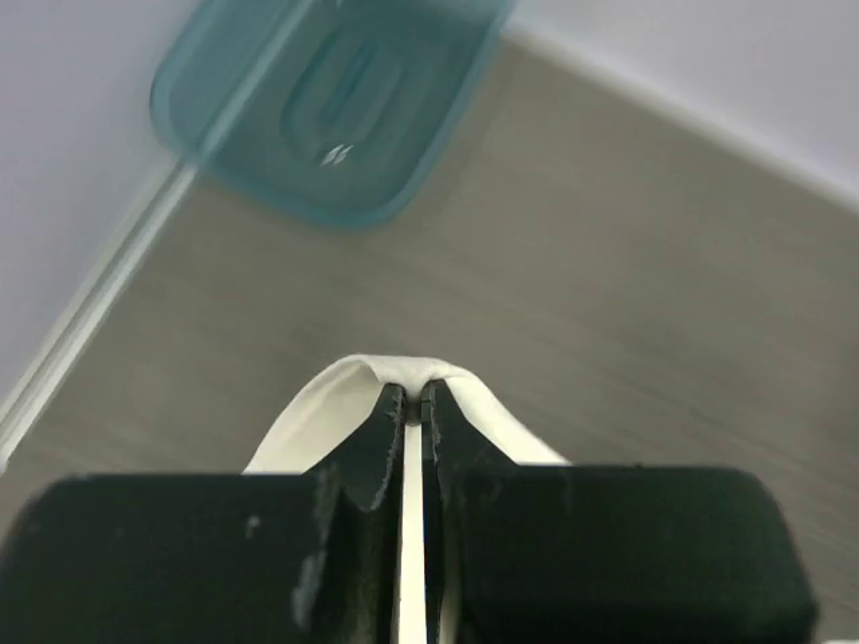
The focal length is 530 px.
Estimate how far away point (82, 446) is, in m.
0.449
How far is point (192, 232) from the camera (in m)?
0.503
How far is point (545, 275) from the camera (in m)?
0.538
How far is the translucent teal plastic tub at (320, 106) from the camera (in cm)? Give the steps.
Physical size ≈ 29.7 cm
Edge pixels: (152, 113), (461, 113)
Size in the image = 461 − 152 = 309 px
Distance = focal length × physical size ÷ size in the image = 530 × 29.7 ÷ 309 = 50.9 cm
